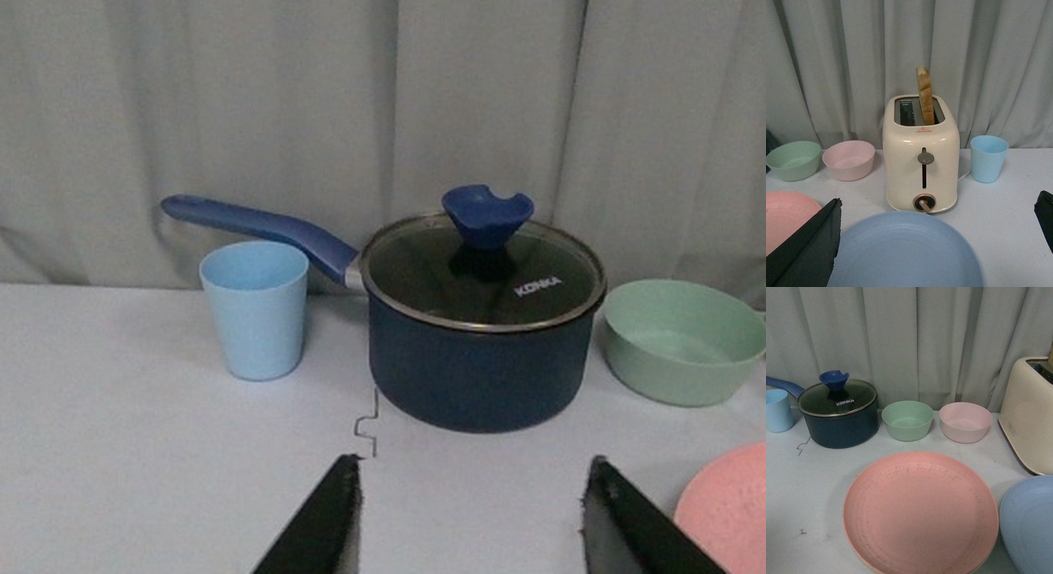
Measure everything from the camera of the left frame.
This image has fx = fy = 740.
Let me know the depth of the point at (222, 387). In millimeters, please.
545
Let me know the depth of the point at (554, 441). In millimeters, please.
496
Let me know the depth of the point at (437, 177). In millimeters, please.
570
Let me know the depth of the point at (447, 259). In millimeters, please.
515
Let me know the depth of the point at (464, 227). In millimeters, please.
486
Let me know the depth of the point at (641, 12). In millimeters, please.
489
